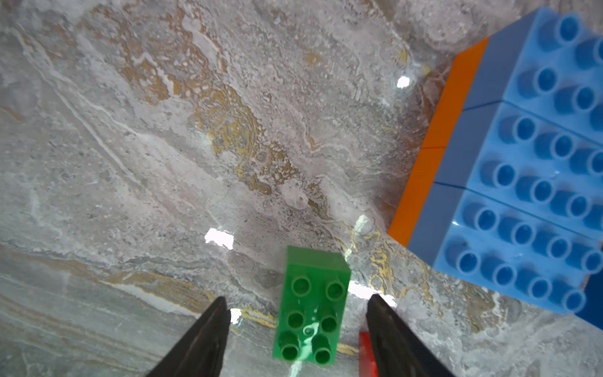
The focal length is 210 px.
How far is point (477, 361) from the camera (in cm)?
13.4
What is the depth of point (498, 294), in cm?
13.0
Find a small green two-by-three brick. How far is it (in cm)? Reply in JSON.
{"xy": [313, 277], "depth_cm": 10.0}
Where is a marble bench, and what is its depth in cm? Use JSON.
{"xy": [147, 130], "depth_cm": 10.7}
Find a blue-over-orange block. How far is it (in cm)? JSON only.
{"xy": [522, 156], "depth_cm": 7.9}
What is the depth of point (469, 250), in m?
0.08
